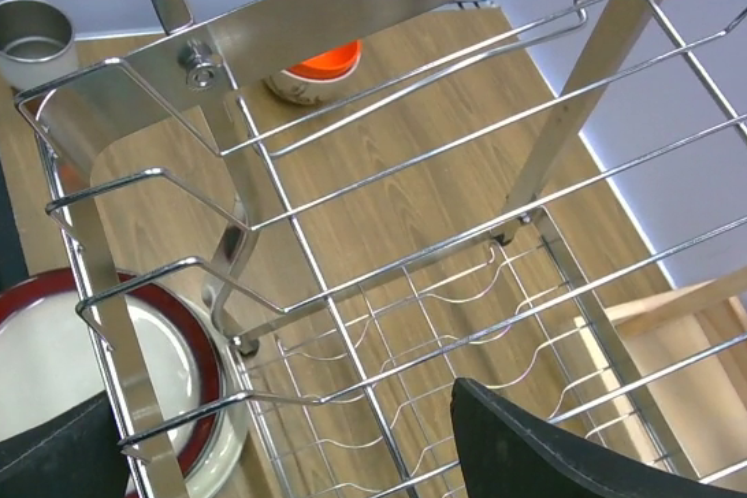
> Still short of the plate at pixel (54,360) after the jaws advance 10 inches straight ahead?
No
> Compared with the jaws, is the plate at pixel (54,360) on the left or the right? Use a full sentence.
Relative to my fingers, the plate at pixel (54,360) is on my left.
